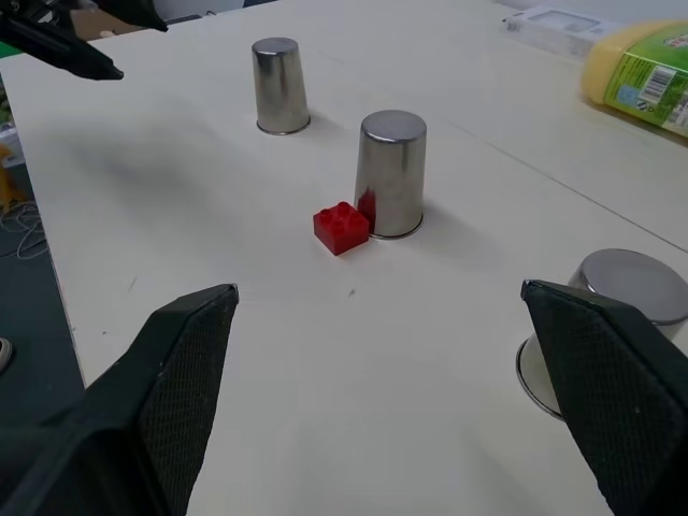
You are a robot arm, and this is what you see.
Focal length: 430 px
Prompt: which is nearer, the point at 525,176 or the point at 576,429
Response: the point at 576,429

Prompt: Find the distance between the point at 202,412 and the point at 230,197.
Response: 28.8cm

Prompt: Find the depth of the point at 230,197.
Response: 34.7cm

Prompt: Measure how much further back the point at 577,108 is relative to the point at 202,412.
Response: 37.9cm

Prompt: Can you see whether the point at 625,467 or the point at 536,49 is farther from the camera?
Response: the point at 536,49

